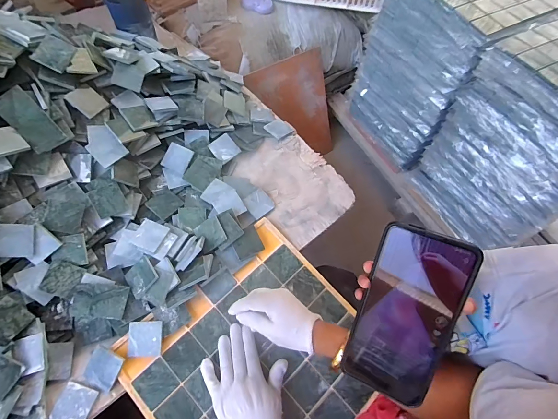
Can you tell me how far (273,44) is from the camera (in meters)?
1.032

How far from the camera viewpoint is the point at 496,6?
2.446 ft

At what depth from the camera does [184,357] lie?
47.8 centimetres

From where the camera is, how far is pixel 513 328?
0.337 meters

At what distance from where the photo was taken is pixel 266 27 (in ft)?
3.340

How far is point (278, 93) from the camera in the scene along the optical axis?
1083 millimetres

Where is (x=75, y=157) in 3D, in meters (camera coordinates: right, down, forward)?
(-0.361, -0.092, 0.549)

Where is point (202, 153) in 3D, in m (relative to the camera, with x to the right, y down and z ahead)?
(-0.153, -0.112, 0.626)

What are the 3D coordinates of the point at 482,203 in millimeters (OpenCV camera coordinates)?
(561, -17, 891)

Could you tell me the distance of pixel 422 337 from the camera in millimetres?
291

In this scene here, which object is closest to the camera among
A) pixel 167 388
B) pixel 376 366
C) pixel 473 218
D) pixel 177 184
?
pixel 376 366

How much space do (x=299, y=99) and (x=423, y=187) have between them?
523 millimetres

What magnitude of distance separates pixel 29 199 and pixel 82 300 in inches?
7.43

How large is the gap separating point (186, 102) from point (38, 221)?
1.106 feet

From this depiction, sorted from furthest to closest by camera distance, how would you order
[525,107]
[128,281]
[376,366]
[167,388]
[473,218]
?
1. [473,218]
2. [525,107]
3. [128,281]
4. [167,388]
5. [376,366]

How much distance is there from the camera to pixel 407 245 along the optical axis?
28.8 cm

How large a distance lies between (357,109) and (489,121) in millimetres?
518

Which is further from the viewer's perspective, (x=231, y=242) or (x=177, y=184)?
(x=177, y=184)

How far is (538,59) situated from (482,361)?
0.647 metres

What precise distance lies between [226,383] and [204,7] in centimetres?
99.5

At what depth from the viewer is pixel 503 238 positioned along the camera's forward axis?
2.883 feet

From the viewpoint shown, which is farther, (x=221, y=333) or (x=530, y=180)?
(x=530, y=180)

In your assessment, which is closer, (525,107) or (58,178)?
(58,178)
